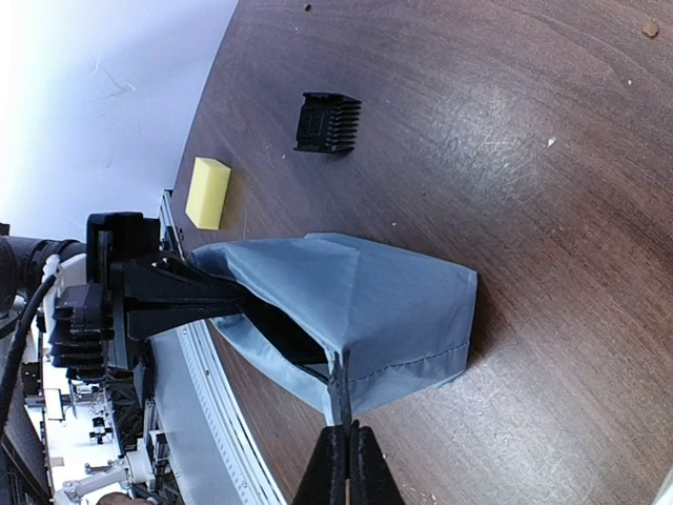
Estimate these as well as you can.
**depth of the spot at (x=181, y=114)**
Approximately 61.4 cm.

**is the spot at (x=552, y=431) nearer to camera compared to the spot at (x=72, y=14)
Answer yes or no.**
Yes.

**Which object lies further away from the lens, the spot at (x=554, y=96) or the spot at (x=101, y=419)?**
The spot at (x=101, y=419).

**The spot at (x=159, y=118) and the spot at (x=101, y=419): distance?**
Approximately 351.5 cm.

**What depth would a depth sensor at the camera report for the spot at (x=159, y=118)?**
Approximately 60.2 cm.

**depth of the spot at (x=176, y=264)**
Approximately 20.0 cm.

